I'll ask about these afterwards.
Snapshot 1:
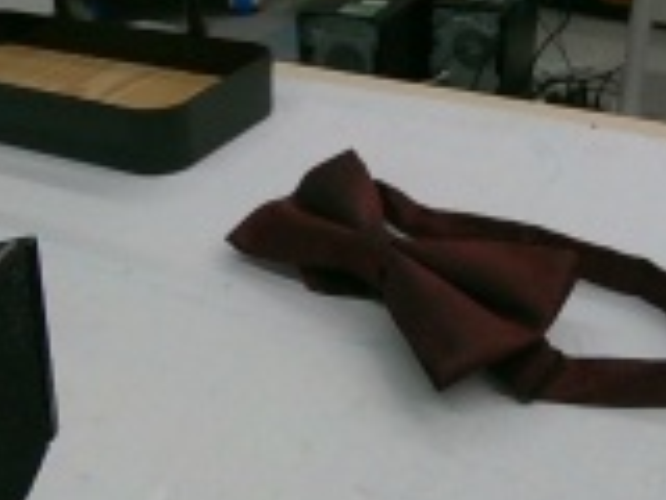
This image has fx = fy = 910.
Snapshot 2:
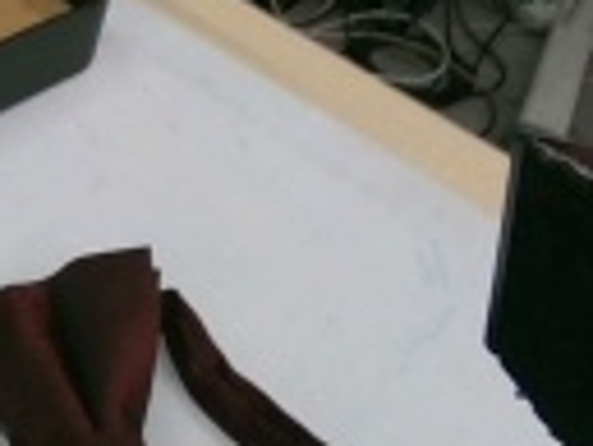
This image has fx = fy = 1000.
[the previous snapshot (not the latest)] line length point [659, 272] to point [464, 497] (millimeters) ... 109
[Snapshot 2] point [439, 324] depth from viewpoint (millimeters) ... 302
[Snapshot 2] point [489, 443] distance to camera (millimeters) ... 275
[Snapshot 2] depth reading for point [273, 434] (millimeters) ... 244
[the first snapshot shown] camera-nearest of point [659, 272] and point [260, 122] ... point [659, 272]
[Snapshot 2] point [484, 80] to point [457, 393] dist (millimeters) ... 1522
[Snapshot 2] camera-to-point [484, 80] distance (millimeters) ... 1758
